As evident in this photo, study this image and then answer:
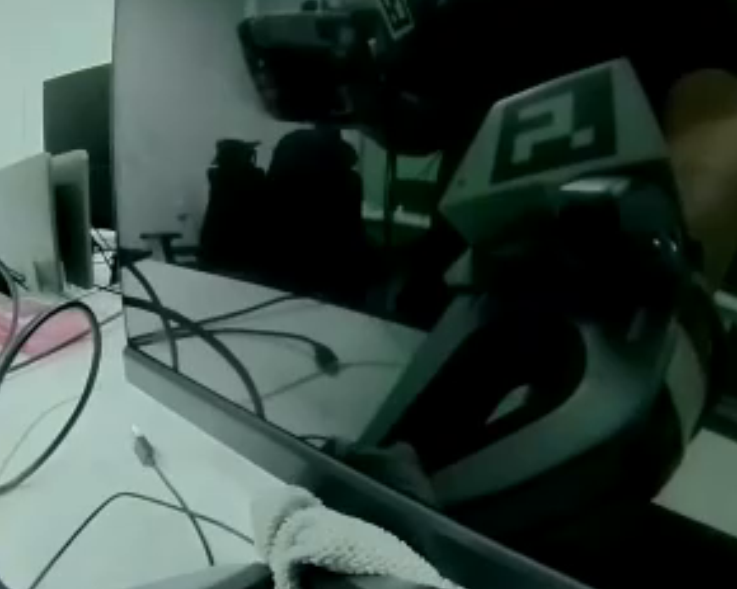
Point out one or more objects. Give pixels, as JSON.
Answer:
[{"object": "white cloth", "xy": [341, 552]}]

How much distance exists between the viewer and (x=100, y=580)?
14.0cm

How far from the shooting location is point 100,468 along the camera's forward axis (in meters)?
0.218

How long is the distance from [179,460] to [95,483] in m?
0.065

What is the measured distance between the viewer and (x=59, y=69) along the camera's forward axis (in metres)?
1.938

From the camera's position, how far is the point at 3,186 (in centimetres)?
61.1

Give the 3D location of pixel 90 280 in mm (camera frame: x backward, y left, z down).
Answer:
(-549, 464, -43)

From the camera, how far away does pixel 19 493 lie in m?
0.174

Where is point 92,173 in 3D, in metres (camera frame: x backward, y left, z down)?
(-0.724, 0.595, -0.299)

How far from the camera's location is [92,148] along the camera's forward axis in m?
0.713

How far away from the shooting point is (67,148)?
28.56 inches

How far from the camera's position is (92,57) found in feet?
6.955
